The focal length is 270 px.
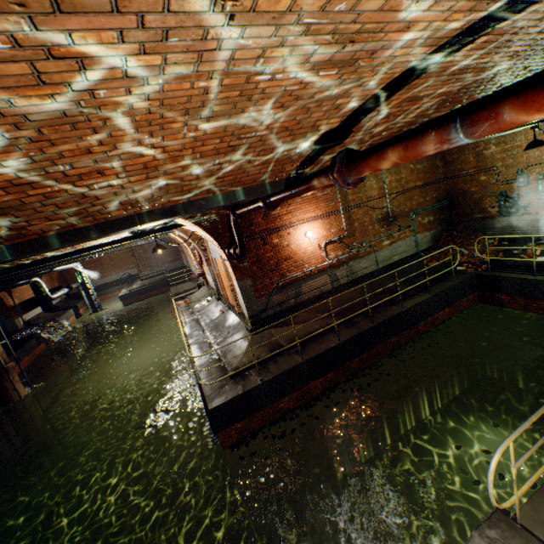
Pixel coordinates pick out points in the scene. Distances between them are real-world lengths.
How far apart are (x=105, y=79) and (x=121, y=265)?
42515mm

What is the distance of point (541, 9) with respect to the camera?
65.2 inches

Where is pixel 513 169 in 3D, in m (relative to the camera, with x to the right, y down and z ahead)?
(8.59, -3.64, 9.66)

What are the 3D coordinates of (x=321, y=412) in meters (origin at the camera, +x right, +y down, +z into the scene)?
(1.43, 4.05, 7.84)

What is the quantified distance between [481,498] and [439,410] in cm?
254

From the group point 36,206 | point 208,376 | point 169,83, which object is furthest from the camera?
point 208,376

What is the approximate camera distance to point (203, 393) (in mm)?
7176

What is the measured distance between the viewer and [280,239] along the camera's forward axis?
9242mm

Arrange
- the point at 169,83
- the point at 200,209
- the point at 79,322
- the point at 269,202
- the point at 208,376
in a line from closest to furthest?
the point at 169,83 < the point at 200,209 < the point at 269,202 < the point at 208,376 < the point at 79,322

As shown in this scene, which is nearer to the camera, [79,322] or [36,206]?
[36,206]

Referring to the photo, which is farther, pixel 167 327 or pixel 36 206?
pixel 167 327

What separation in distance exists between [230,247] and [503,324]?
9785mm

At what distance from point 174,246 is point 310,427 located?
91.0ft

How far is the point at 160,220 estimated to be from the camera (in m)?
3.27

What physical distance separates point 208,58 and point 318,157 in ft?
8.25

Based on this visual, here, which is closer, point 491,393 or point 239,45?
point 239,45

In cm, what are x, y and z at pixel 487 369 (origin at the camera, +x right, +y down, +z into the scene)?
(842, 380, 1062)

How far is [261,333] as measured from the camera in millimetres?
8898

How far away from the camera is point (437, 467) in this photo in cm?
844

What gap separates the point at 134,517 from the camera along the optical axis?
10164 mm

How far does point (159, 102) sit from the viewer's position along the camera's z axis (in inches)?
58.2

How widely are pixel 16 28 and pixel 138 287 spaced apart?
31.4 m

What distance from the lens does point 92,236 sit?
9.91 feet
